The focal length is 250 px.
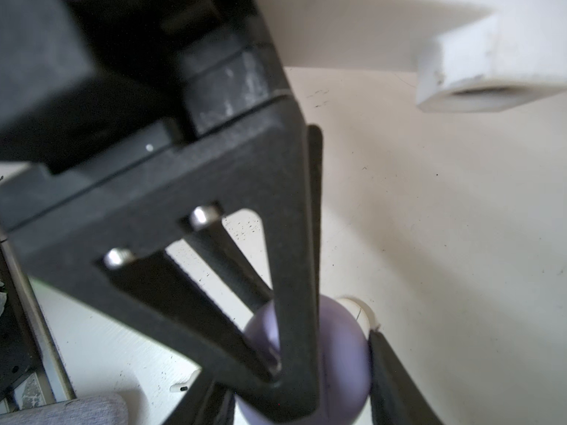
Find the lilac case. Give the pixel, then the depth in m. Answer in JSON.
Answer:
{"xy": [340, 357], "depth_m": 0.080}

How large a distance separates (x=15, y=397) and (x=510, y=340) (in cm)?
49.3

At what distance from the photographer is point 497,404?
0.21m

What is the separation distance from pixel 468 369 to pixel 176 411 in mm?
270

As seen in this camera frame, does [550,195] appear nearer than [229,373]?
No

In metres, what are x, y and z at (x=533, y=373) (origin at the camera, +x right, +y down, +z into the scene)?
(0.230, 0.139, 0.214)

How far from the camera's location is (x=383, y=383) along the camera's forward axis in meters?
0.07

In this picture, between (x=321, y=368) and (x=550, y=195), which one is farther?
(x=550, y=195)

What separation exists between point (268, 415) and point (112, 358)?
27.9cm

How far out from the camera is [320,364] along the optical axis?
75 millimetres

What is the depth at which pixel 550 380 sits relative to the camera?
210 millimetres

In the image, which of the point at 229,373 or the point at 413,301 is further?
the point at 413,301

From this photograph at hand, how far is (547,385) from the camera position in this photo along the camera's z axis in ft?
0.69

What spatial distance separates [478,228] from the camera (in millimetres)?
273

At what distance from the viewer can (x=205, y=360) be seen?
0.07 metres

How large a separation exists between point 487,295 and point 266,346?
0.902ft

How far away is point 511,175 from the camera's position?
29.3cm

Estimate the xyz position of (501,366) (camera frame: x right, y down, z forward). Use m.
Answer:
(0.204, 0.135, 0.219)
